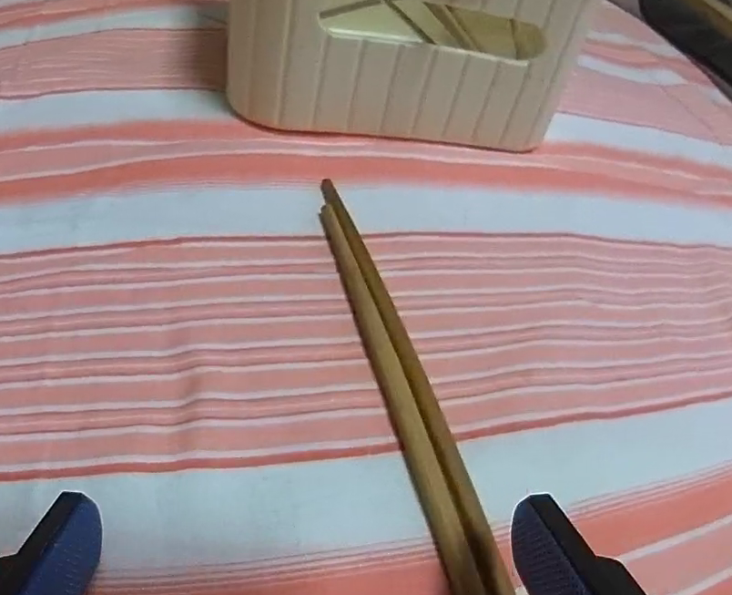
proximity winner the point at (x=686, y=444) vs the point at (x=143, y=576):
the point at (x=143, y=576)
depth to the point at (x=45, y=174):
18.9 centimeters
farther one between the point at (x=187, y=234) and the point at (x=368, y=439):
the point at (x=187, y=234)
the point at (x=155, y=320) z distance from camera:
15.6 centimeters
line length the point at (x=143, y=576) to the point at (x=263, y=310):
8.5 centimeters
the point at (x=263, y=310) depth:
16.7 centimeters
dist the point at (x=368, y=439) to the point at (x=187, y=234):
9.2 centimeters
